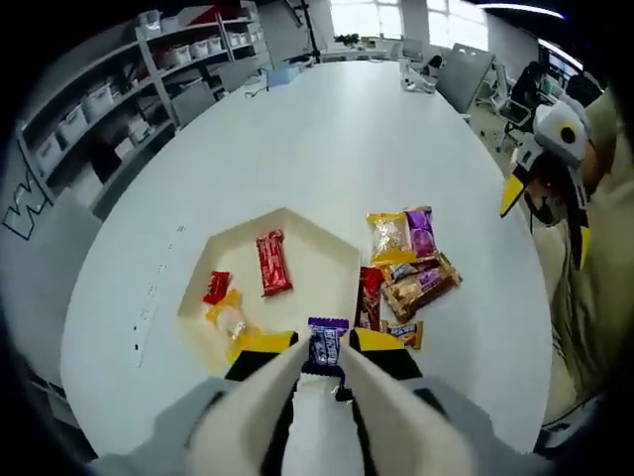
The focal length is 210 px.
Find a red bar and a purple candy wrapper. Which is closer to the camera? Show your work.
Red bar: pixel (271, 263), depth ~ 22.5 cm
Purple candy wrapper: pixel (323, 342), depth ~ 11.7 cm
Compare the depths: 11.7 < 22.5
Closer: purple candy wrapper
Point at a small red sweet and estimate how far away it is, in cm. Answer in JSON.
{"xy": [216, 288], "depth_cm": 22.0}
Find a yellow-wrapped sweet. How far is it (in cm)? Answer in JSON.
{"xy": [230, 319], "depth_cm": 18.8}
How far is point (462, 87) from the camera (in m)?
0.571
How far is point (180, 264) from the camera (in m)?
0.270
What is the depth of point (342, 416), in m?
0.140
